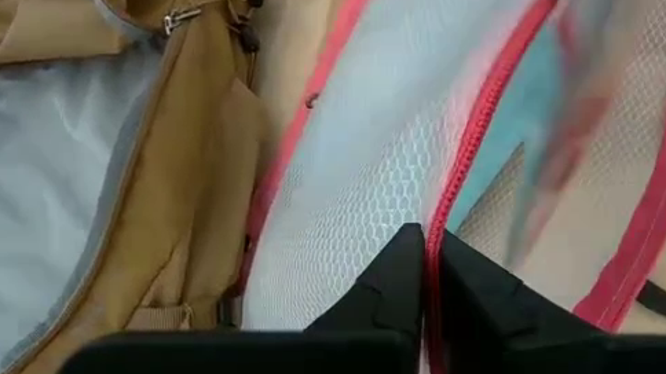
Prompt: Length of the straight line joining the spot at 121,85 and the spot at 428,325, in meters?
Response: 0.313

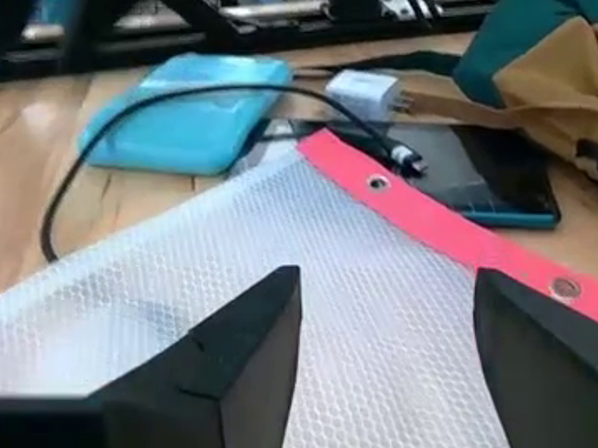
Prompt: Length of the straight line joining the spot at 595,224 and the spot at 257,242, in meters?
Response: 0.177

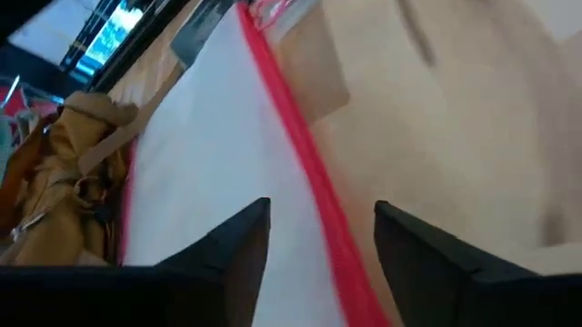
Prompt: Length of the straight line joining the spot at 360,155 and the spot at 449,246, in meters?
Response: 0.092

